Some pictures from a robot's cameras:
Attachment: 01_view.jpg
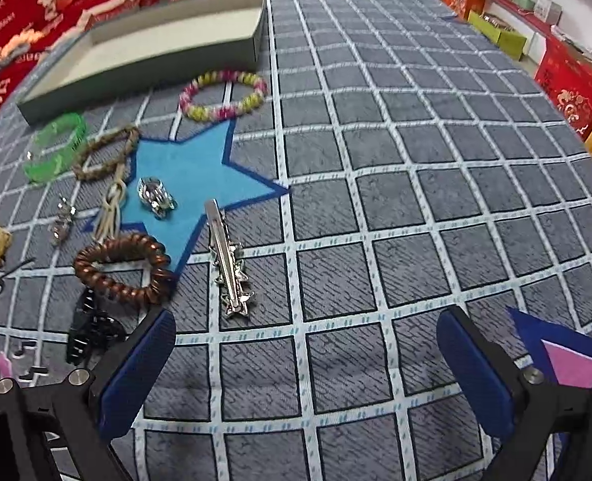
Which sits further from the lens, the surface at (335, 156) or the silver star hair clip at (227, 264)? surface at (335, 156)
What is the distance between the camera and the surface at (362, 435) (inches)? 4.4
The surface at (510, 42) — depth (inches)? 47.8
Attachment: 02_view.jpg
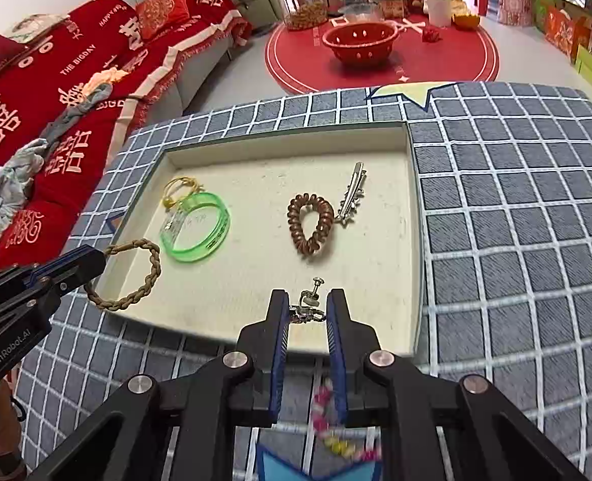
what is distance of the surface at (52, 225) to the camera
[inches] 28.1
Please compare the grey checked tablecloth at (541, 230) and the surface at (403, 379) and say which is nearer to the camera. surface at (403, 379)
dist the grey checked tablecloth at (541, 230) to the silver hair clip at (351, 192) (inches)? 6.9
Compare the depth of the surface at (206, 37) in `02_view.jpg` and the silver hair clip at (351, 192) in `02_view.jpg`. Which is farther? surface at (206, 37) in `02_view.jpg`
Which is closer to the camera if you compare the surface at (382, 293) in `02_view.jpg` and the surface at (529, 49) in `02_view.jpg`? surface at (382, 293) in `02_view.jpg`
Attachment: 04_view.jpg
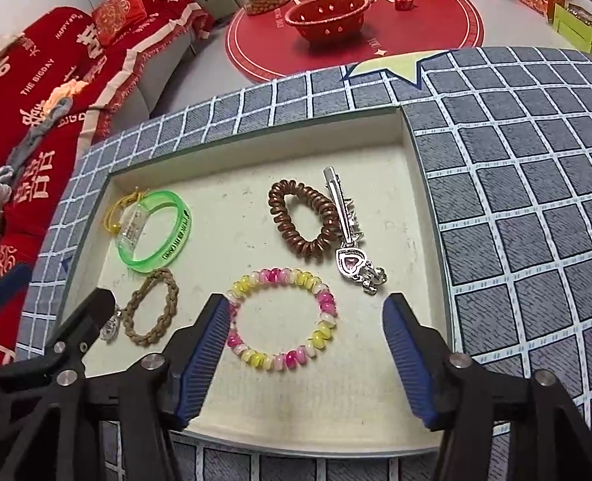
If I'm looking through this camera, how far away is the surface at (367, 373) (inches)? 6.2
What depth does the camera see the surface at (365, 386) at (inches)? 6.1
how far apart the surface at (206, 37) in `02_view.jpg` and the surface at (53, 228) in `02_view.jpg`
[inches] 53.3
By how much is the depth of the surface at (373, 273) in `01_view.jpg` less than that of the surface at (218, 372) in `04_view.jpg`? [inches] 1.3
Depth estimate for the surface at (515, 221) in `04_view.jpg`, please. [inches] 6.6
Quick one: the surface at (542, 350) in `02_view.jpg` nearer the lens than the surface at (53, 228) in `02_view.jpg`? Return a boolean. True
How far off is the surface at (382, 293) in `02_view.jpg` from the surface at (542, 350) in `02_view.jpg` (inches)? 5.2
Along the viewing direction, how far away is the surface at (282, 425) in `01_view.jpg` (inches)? 4.5
